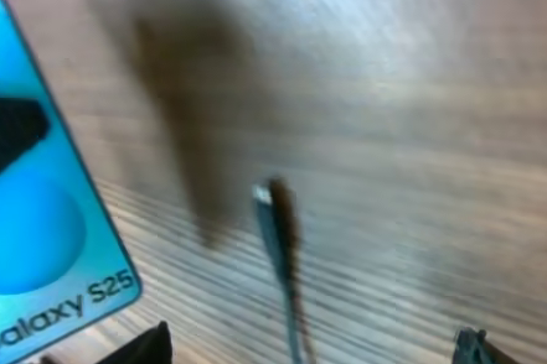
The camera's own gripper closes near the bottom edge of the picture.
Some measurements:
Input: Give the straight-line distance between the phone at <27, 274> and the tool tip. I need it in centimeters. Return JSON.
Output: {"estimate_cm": 13.3}
